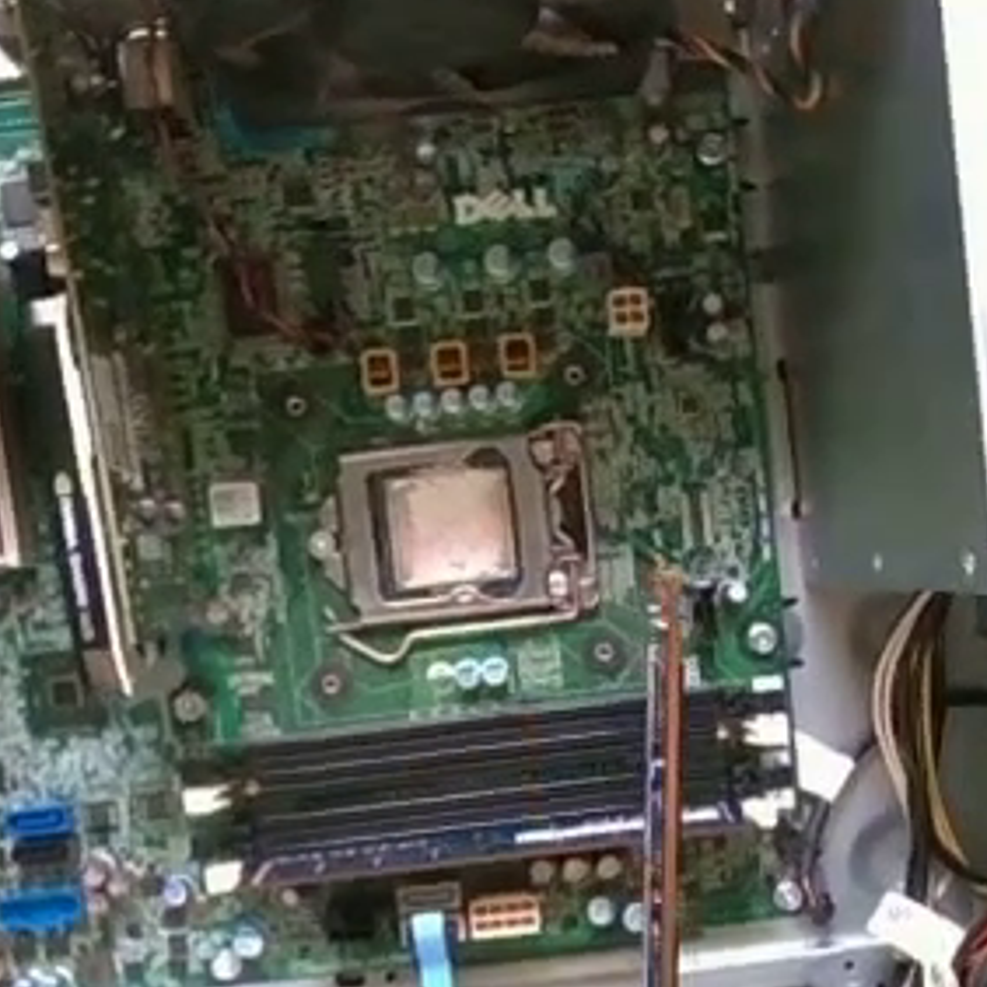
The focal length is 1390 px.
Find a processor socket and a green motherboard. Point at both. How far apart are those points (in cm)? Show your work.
Processor socket: pixel (460, 537), depth: about 37.1 cm
Green motherboard: pixel (404, 383), depth: about 37.1 cm
Offset across the image: about 4.4 cm
Depth offset = 37.1 - 37.1 = 0.0 cm
Straight-line distance = sqrt(offset across the image^2 + depth offset^2) = sqrt(4.4^2 + 0.0^2) = 4.4 cm
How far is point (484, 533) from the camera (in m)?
0.371
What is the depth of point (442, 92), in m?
0.310
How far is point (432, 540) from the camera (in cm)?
37.1
